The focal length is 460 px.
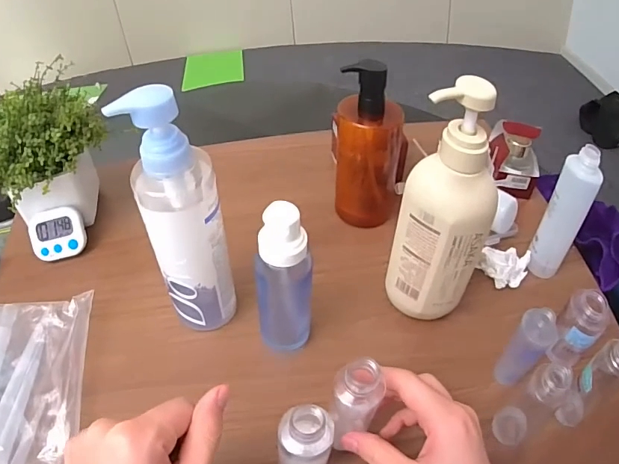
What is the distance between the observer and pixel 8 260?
0.49m

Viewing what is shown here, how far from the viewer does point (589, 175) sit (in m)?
0.41

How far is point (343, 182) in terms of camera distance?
20.50 inches

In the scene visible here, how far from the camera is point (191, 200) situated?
34.7 centimetres

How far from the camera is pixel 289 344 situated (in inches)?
16.49

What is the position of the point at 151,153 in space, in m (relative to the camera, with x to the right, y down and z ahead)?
(-0.109, -0.057, 0.306)

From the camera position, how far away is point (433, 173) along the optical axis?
0.34m

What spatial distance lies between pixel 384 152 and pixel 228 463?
346mm

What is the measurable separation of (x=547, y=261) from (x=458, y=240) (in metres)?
0.20

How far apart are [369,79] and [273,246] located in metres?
0.21

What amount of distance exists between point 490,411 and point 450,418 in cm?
14.3

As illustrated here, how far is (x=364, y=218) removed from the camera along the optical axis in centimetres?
54.3

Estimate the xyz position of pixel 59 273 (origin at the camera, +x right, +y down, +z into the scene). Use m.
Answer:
(-0.293, 0.046, 0.482)

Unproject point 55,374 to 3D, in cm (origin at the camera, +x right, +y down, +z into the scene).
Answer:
(-24.3, 13.8, 38.0)

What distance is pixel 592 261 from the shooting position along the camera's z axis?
1.721 feet

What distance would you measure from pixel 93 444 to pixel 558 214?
0.47 metres

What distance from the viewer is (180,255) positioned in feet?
1.17
